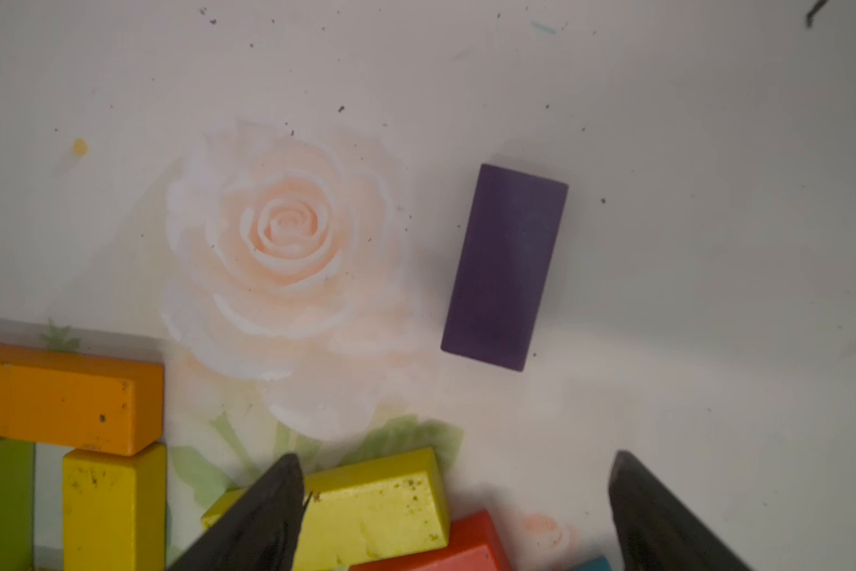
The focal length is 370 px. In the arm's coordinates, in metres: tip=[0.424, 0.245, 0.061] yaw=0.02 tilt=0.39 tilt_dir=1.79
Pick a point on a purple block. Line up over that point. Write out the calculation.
Purple block: pixel (505, 267)
Spot straight below the gripper: (468, 379)
Error right in the picture ≈ 0.013 m
Error up in the picture ≈ 0.043 m
Picture right, in the arm's axes = (cos(yaw), sin(yaw)) = (cos(0.02), sin(0.02)) = (1.000, 0.020)
Picture up, in the arm's axes = (-sin(yaw), cos(yaw)) = (-0.020, 1.000)
Move = error right · picture right + error up · picture up = 0.013 · (1.000, 0.020) + 0.043 · (-0.020, 1.000) = (0.012, 0.043) m
New position = tip + move = (0.424, 0.245) + (0.012, 0.043) = (0.436, 0.288) m
Length of the move = √(0.012² + 0.043²) = 0.045 m
Lined up already (within 0.02 m)? 0.045 ≥ 0.02, so no
